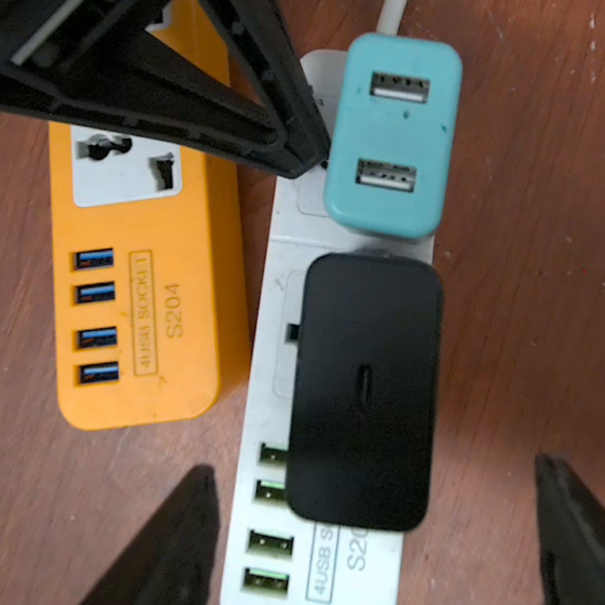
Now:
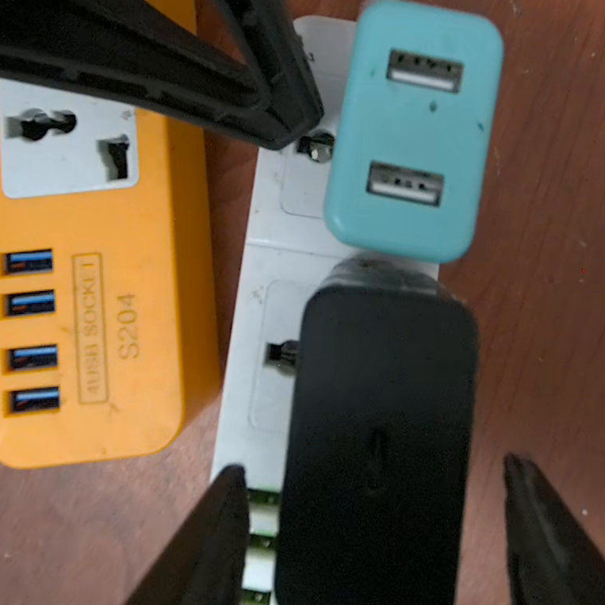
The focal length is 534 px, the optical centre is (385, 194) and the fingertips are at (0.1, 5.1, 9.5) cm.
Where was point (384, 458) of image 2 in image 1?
[369, 387]
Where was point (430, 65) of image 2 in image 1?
[406, 83]
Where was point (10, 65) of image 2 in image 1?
[87, 116]
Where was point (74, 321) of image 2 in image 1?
[130, 307]
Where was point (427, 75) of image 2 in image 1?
[403, 91]
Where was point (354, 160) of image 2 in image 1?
[346, 158]
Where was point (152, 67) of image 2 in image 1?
[192, 114]
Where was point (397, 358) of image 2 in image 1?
[381, 304]
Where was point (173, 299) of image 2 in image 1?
[210, 286]
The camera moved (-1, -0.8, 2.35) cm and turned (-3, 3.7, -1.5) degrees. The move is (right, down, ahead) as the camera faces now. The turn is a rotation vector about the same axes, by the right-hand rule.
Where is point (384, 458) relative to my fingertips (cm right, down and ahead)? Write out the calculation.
In image 1: (369, 387)
Lens distortion: small
Corrected for the turn = (369, 387) rotated by (3, -3.7, 1.5) degrees = (330, 356)
Disparity in y = 356 - 458 = -102 px
Pixels from centre = 356 - 194 = 162 px
Depth = (focal length · move down - pixels from centre · move ahead) / disparity = (534 · (-0.8) - 162 · 2.35) / (-102) = (-427.2 - 380.7) / (-102) = -807.9 / (-102) = 7.9 cm
Right of the camera ≈ 0.0 cm
Down from the camera ≈ 3.7 cm
From the fingertips = (right, down, depth) - fingertips = (0.0, 3.7, 7.9) - (0.1, 5.1, 9.5) = (-0.1, -1.4, -1.6) cm
Is that point where the fingertips would close? no
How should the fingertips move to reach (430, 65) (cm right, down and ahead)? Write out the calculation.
In image 1: (406, 83)
Lens distortion: small
Corrected for the turn = (406, 83) rotated by (3, -3.7, 1.5) degrees = (375, 54)
Disparity in x = 375 - 430 = -55 px
Pixels from centre = 375 - 385 = -10 px
Depth = (focal length · move right - pixels from centre · move ahead) / disparity = (534 · (-1) - (-10) · 2.35) / (-55) = (-534 - (-23.5)) / (-55) = -510.5 / (-55) = 9.3 cm
Right of the camera = (x - centre x) · depth / focal length = (430 - 385) · 9.3 / 534 = 0.8 cm
Down from the camera = (y - centre y) · depth / focal length = (65 - 194) · 9.3 / 534 = -2.2 cm
From the fingertips = (right, down, depth) - fingertips = (0.8, -2.2, 9.3) - (0.1, 5.1, 9.5) = (0.7, -7.3, -0.2) cm
Is that point where the fingertips would close? no
